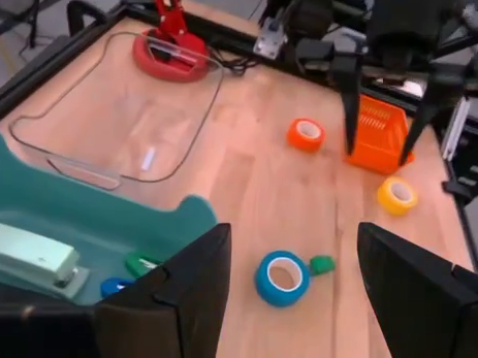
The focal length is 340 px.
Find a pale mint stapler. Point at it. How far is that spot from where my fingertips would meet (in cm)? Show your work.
Where the fingertips would meet: at (292, 234), depth ≈ 11.0 cm
Pale mint stapler: at (1, 246), depth ≈ 30.0 cm
Ahead = object depth - fingertip depth = 30.0 - 11.0 = 19.0 cm
Right of the fingertips ≈ -24.6 cm
Down from the fingertips ≈ 4.5 cm
Total distance = √(ahead² + right² + down²) = √(19.0² + (-24.6)² + 4.5²) = 31.4 cm
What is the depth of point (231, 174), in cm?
49.6
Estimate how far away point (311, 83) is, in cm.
72.8
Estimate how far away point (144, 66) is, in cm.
58.5
